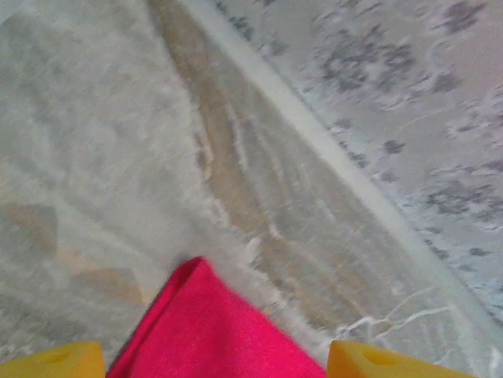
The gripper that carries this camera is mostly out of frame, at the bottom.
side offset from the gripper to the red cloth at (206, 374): 0.4 cm left.
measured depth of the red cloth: 17.4 cm.
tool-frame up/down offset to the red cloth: 6.8 cm down.
